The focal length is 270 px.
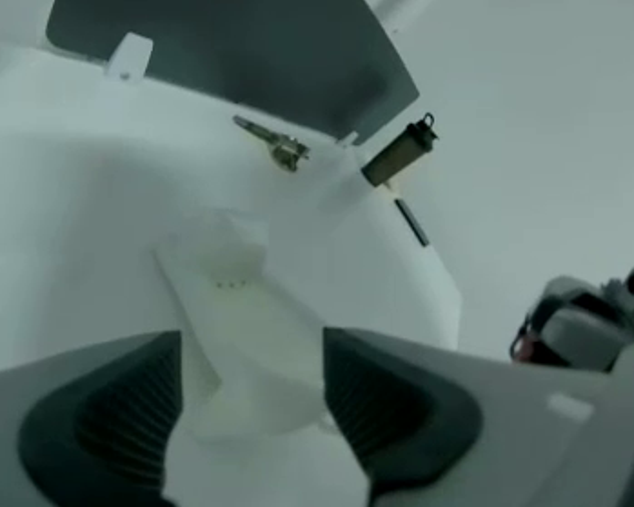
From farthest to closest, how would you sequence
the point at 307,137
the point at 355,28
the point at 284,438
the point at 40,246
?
the point at 307,137, the point at 355,28, the point at 284,438, the point at 40,246

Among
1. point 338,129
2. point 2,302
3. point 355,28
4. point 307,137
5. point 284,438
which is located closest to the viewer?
point 2,302

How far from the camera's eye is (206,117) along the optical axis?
0.30m

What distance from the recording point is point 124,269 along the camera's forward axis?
15.1cm

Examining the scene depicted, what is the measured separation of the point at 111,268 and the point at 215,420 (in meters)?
0.12

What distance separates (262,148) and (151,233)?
0.810 feet

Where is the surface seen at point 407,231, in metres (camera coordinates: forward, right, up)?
(0.765, 0.248, 0.054)

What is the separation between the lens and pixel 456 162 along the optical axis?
79.4 cm

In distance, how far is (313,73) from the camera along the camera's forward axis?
1.287 ft

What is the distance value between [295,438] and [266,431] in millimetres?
30

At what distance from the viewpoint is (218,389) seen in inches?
6.62

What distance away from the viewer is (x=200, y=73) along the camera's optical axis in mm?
274

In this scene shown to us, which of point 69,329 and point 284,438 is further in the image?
point 284,438

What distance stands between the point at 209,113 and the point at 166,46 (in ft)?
0.36

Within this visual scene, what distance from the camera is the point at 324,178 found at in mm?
495

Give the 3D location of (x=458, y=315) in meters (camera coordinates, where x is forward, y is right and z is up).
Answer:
(0.775, 0.395, -0.178)

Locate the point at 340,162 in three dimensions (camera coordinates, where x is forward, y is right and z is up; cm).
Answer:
(63.1, 6.1, 21.0)

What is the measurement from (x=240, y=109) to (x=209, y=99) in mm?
62

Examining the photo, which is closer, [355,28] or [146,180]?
[146,180]

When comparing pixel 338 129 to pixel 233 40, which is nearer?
pixel 233 40

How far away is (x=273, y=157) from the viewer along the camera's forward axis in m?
0.39

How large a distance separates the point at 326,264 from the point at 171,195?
0.690ft

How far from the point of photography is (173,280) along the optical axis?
6.92 inches
